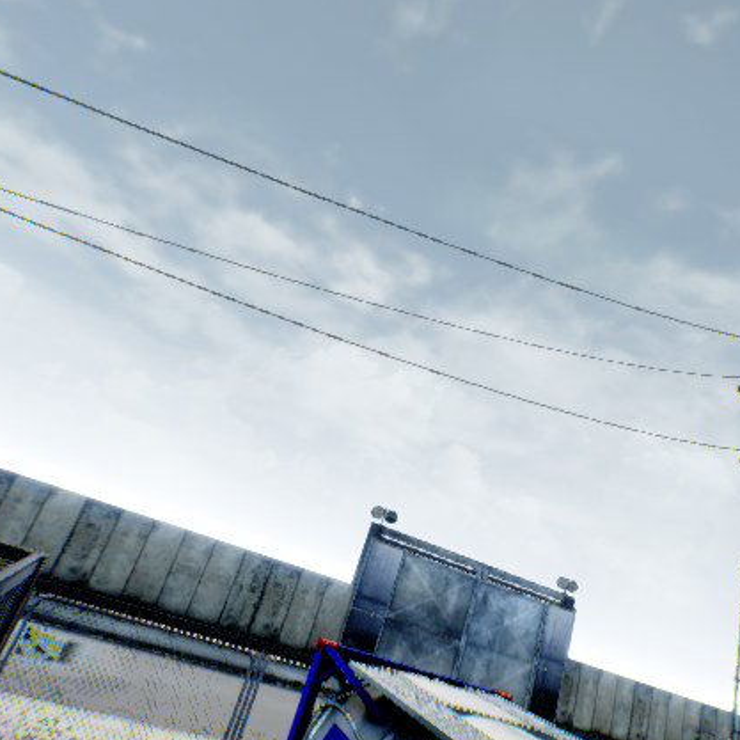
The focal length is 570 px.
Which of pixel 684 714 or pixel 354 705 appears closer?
pixel 354 705

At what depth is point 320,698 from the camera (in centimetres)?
1958

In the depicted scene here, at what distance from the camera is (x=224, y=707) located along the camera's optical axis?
15184 millimetres

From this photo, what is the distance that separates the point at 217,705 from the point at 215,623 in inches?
291

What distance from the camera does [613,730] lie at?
90.8ft

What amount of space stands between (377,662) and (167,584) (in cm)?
1692

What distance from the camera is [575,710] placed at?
1069 inches

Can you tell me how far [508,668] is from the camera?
85.6 ft

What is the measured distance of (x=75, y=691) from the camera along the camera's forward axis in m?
12.9

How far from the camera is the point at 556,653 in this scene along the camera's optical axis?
27.0 m

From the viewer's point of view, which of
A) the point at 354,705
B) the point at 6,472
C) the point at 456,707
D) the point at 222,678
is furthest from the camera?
the point at 6,472

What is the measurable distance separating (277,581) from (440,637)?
7.91 meters

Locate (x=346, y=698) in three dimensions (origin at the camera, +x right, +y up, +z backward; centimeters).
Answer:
(-23, -387, -677)

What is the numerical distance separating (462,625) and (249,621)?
31.4 ft

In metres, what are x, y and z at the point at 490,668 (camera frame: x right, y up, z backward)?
(5.62, -13.64, -25.76)

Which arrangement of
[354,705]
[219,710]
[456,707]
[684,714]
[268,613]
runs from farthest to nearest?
[684,714] > [268,613] > [219,710] > [354,705] > [456,707]

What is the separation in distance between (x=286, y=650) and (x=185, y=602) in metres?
4.42

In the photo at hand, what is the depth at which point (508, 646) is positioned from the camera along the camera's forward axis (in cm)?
2632

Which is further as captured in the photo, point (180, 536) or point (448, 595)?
point (448, 595)

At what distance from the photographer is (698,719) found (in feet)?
97.3

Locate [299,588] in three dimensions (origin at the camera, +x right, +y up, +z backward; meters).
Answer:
(-2.77, -8.95, -23.57)

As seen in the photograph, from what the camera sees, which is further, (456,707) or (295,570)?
(295,570)

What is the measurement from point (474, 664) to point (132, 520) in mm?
16016
